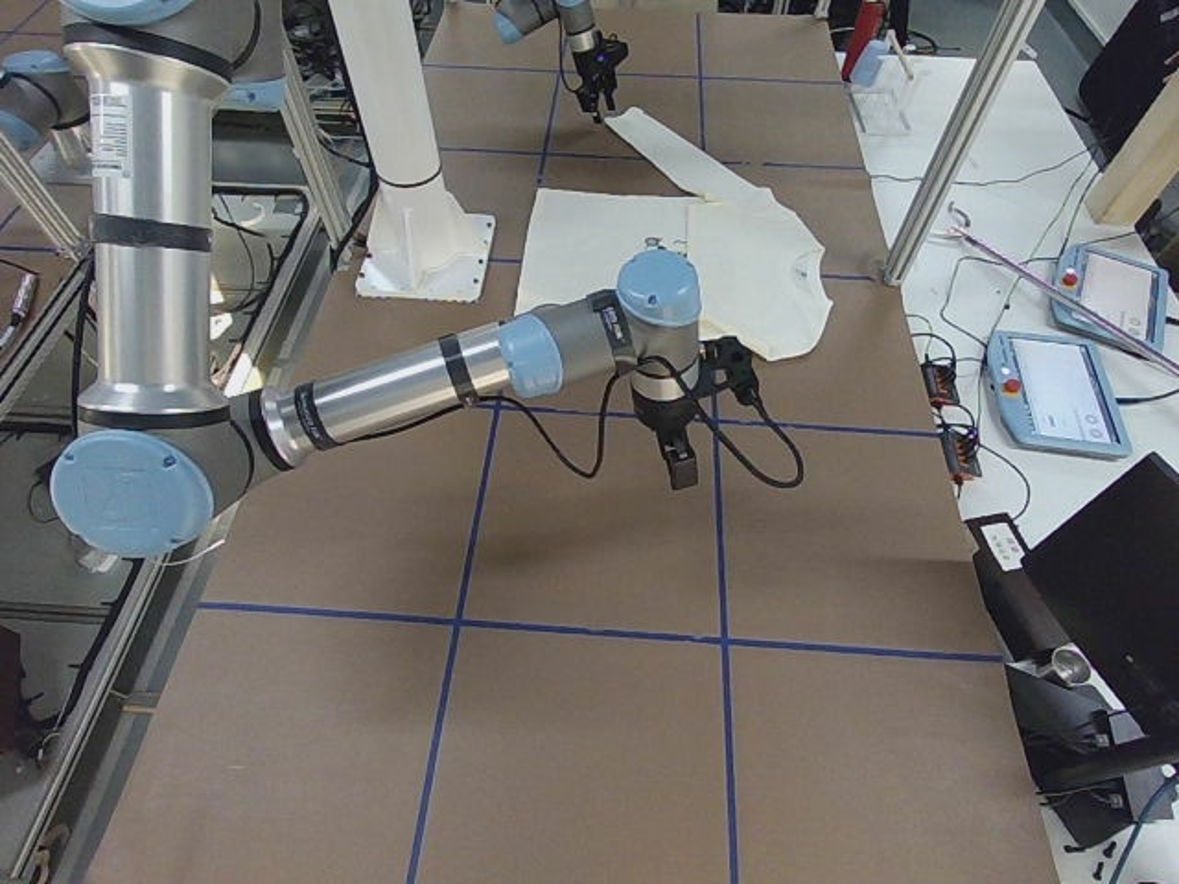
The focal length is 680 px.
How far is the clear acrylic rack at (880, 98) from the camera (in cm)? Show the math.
Actual size ~ 21.5 cm
Endpoints: (880, 58), (880, 137)
Size in pixels = 137 - 58 = 79 px
Distance = focal length * actual size / size in pixels = 680 * 21.5 / 79 = 185.1 cm
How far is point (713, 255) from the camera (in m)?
1.489
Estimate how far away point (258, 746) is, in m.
0.922
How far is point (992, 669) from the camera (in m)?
0.976
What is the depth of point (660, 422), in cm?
75.1
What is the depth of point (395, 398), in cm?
73.0
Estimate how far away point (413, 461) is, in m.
1.181
